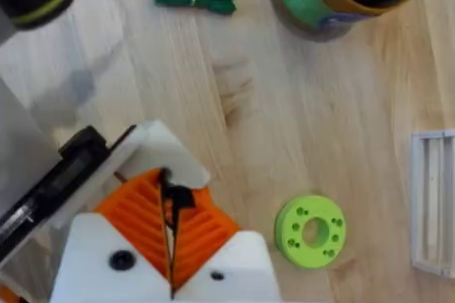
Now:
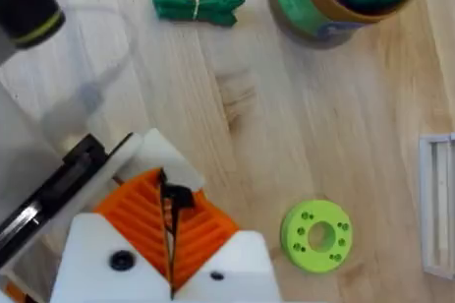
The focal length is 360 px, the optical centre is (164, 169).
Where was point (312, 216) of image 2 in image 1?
[306, 212]
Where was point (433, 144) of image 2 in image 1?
[426, 140]
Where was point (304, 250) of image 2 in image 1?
[298, 246]
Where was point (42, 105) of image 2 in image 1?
[31, 94]
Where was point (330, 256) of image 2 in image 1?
[324, 252]
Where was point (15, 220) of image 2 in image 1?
[8, 221]
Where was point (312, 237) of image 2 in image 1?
[307, 233]
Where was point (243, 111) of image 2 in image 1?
[240, 104]
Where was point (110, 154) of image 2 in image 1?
[112, 148]
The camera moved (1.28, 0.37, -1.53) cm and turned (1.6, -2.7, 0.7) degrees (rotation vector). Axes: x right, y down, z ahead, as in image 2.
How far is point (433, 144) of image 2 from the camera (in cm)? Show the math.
Same point in image 1: (426, 140)
Lens distortion: small
With the camera's turn undone = (426, 140) rotated by (-1.6, 2.7, -0.7) degrees = (452, 146)
Shift in x = 452 − 433 = 19 px
Pixels from centre = 452 − 164 = 288 px
Depth = (focal length × move right − pixels from centre × move ahead) / shift = (360 × 1.28 − 288 × (-1.53)) / 19 = (460.8 − (-440.64)) / 19 = 901.44 / 19 = 47.4 cm
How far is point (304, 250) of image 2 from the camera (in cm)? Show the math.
Same point in image 1: (298, 246)
Lens distortion: small
With the camera's turn undone = (298, 246) rotated by (-1.6, 2.7, -0.7) degrees = (320, 256)
Shift in x = 320 − 304 = 16 px
Pixels from centre = 320 − 164 = 156 px
Depth = (focal length × move right − pixels from centre × move ahead) / shift = (360 × 1.28 − 156 × (-1.53)) / 16 = (460.8 − (-238.68)) / 16 = 699.48 / 16 = 43.7 cm
